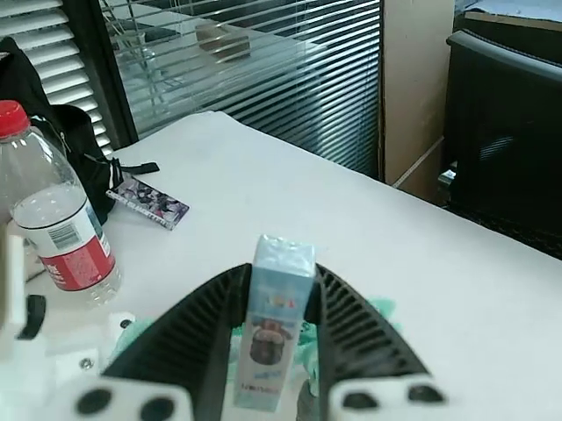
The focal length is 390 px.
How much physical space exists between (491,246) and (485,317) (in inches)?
4.22

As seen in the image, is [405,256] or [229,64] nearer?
[405,256]

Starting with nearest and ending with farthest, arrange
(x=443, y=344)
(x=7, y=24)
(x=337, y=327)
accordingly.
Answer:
(x=337, y=327), (x=443, y=344), (x=7, y=24)

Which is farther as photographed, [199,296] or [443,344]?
[443,344]

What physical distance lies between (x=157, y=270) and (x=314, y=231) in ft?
0.639

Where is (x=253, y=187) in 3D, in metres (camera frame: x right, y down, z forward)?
(-0.052, -0.034, 0.575)

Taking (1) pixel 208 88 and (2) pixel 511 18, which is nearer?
(1) pixel 208 88

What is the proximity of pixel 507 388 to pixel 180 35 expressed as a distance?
726 millimetres

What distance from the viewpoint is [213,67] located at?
80.8cm

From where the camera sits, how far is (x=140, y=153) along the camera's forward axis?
65.3 centimetres

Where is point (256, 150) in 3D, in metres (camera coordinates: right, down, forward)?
(-0.053, -0.099, 0.649)

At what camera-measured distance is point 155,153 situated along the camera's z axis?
0.649 metres

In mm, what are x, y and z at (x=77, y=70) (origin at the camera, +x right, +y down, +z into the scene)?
(-332, -221, 625)

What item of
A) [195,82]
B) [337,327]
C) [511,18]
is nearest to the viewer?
[337,327]

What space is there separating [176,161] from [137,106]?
172 mm

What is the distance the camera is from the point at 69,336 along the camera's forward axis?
39.8 cm

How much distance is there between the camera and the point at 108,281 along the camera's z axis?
42.0 centimetres

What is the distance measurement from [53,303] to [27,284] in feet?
0.146

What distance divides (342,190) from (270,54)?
48.8cm

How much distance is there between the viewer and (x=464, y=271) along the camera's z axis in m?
0.448

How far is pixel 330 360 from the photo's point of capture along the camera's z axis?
0.295ft

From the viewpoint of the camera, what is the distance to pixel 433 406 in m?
0.073

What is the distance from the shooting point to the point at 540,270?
44.7 centimetres
